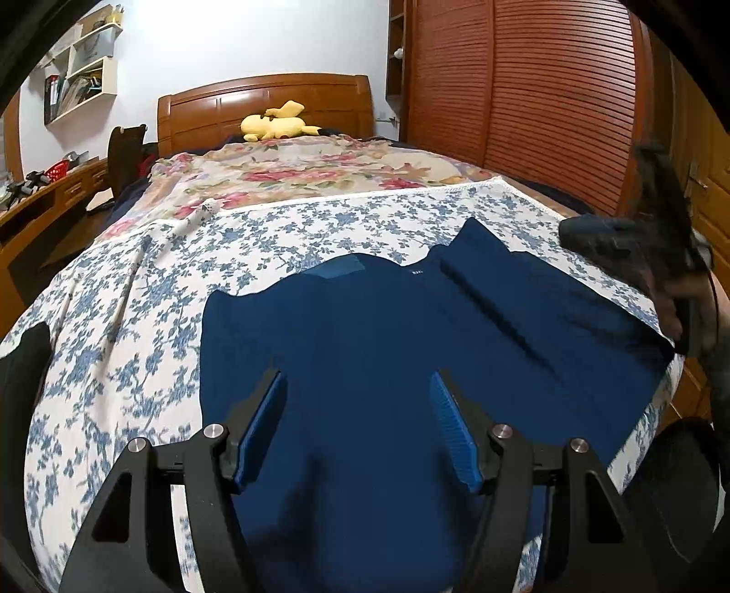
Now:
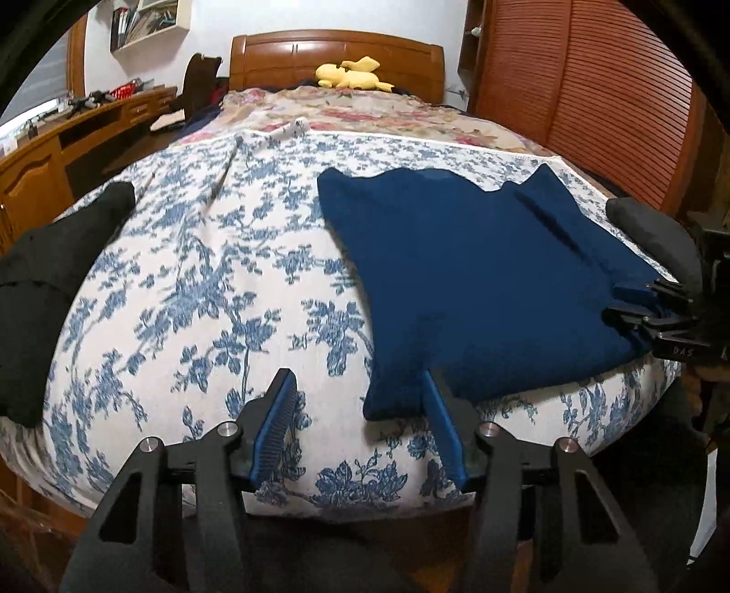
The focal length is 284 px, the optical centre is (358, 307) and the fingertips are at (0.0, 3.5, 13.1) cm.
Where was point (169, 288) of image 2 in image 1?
[83, 484]
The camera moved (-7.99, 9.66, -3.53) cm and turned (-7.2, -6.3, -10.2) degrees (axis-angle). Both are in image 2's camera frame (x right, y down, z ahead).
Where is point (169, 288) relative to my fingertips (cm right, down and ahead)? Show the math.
In image 1: (83, 484)
Lens distortion: too large to triangulate
Estimated depth ≈ 17.3 cm
Right of the camera ≈ -13.9 cm
Down from the camera ≈ -1.3 cm
From the fingertips = (right, down, depth) − fingertips = (-13.9, -1.3, 17.3) − (0.0, 3.5, 13.1) = (-13.9, -4.8, 4.2) cm
Would closing now pinch that exact spot? no
